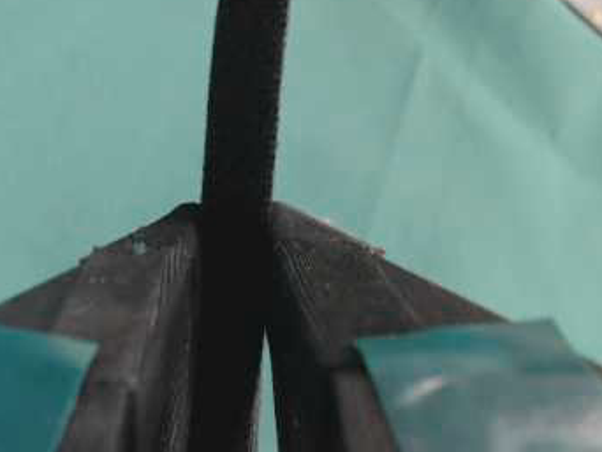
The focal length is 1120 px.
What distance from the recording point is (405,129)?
0.533 meters

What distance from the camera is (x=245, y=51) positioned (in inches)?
5.83

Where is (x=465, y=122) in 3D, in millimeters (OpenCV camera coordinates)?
(82, -52, 566)

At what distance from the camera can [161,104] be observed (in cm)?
43.8

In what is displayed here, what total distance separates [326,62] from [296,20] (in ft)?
0.079

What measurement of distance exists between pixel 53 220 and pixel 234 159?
0.798 ft

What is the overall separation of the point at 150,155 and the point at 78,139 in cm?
3.1

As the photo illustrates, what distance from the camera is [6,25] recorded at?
406 millimetres

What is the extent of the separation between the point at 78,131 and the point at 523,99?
0.942ft

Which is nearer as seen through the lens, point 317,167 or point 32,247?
point 32,247

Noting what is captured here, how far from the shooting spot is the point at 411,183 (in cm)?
51.6

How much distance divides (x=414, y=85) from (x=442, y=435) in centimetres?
49.0

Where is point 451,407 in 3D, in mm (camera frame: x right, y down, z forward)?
(10, 12, 76)

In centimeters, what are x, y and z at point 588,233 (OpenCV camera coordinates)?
(14.7, 0.3, 59.0)

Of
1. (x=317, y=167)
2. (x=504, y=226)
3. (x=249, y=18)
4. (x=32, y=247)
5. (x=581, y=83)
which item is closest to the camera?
(x=249, y=18)

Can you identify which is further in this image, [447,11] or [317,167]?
[447,11]

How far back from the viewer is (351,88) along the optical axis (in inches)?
20.49

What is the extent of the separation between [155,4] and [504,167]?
203 mm

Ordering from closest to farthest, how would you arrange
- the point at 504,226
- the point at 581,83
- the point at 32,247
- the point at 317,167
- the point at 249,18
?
the point at 249,18 < the point at 32,247 < the point at 317,167 < the point at 504,226 < the point at 581,83

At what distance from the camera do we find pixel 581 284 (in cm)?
56.5

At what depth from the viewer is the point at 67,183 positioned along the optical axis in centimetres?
39.1

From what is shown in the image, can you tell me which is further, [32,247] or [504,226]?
[504,226]

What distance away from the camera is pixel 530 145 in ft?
1.947
